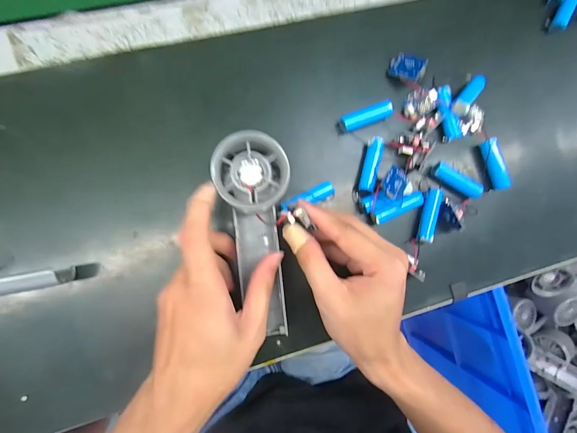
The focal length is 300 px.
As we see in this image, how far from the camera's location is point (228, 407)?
38.5 centimetres

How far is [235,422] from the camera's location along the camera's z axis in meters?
0.362

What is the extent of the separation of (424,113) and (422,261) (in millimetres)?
144

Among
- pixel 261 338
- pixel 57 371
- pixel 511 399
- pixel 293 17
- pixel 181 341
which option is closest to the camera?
pixel 181 341

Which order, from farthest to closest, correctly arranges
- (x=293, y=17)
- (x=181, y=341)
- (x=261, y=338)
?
(x=293, y=17)
(x=261, y=338)
(x=181, y=341)

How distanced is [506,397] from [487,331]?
0.337ft

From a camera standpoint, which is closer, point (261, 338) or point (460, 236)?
point (261, 338)

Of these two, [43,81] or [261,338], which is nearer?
[261,338]

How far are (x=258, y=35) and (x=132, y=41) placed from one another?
0.115 metres

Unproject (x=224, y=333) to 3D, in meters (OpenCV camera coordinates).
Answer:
(-0.042, 0.077, 0.197)

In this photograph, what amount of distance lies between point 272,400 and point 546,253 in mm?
346

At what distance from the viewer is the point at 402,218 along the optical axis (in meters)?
0.305

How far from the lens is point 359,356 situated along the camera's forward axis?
0.726 feet

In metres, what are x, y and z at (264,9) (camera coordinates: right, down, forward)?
(-0.023, -0.199, 0.287)

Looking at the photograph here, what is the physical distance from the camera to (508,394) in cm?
44.6

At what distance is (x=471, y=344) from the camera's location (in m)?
0.503

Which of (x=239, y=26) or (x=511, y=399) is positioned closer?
(x=239, y=26)

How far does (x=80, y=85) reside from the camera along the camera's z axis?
0.859 feet

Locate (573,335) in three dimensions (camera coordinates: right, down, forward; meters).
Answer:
(0.500, 0.209, 0.525)

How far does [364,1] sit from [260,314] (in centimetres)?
31.5

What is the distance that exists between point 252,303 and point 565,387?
21.01 inches

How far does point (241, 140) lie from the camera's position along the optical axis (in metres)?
0.226

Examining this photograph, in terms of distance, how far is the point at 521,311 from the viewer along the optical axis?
495 mm
